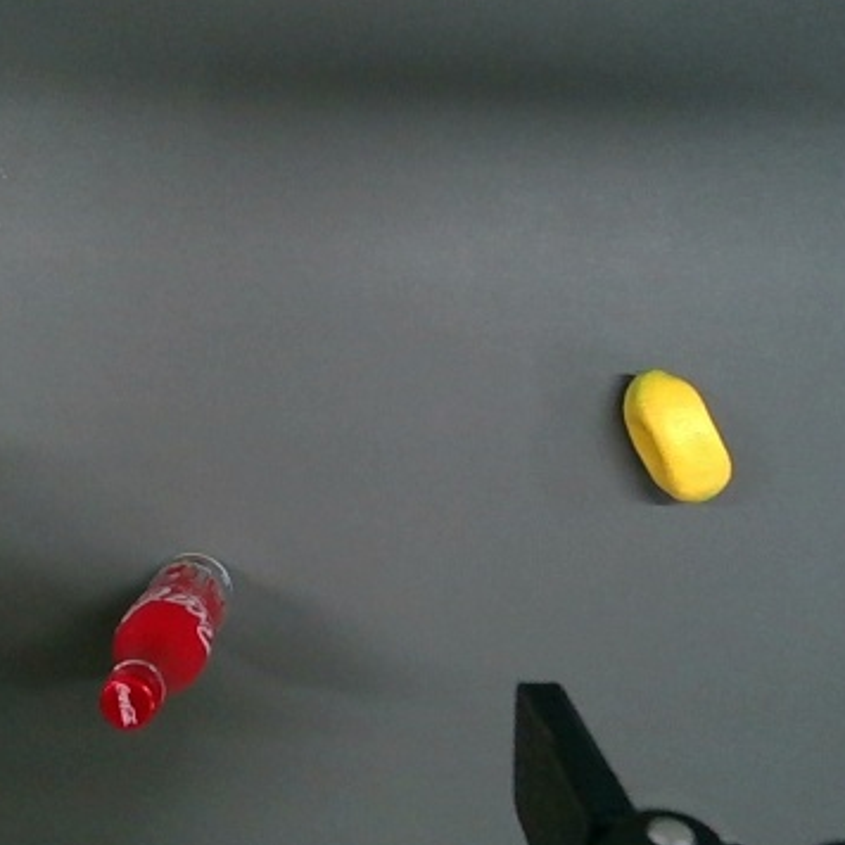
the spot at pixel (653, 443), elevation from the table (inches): 1.6
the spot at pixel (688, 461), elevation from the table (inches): 2.1
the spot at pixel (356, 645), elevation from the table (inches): 0.0
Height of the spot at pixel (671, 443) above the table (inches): 2.1
